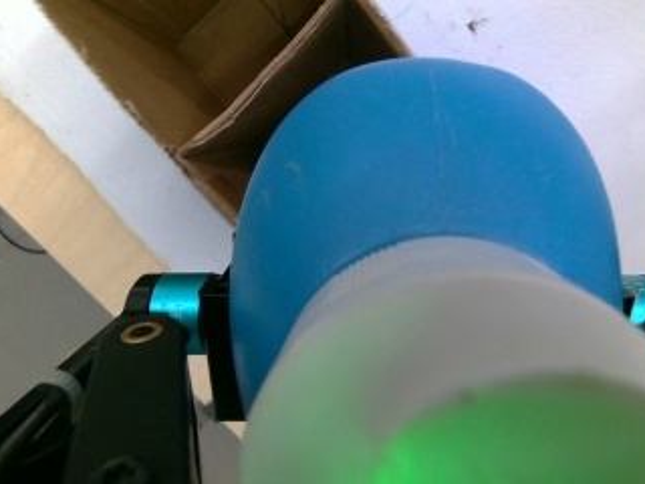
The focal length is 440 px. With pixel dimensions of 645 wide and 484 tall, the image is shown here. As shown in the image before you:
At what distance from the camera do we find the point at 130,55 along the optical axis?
0.230 m

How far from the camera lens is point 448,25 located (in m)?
0.312

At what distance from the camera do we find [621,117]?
0.312 metres

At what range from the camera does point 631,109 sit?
1.017ft

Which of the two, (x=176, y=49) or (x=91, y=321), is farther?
(x=91, y=321)

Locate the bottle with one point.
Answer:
(424, 192)

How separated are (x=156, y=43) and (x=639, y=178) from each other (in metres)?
0.365

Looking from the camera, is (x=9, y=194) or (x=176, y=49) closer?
(x=176, y=49)

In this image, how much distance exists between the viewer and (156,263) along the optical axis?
0.393 metres

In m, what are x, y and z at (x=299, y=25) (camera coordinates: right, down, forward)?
(-0.017, -0.159, 0.323)

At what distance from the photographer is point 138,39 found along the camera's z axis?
0.866ft

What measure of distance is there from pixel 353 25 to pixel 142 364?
6.48 inches

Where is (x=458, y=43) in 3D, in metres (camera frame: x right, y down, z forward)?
(0.100, -0.146, 0.314)

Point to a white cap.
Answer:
[454, 372]

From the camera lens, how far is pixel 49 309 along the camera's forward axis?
1.296m

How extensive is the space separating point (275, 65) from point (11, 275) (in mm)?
1408

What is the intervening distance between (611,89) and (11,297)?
150.1cm

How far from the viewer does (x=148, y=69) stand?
0.788 feet

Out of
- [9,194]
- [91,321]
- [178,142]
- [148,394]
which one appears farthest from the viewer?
[91,321]
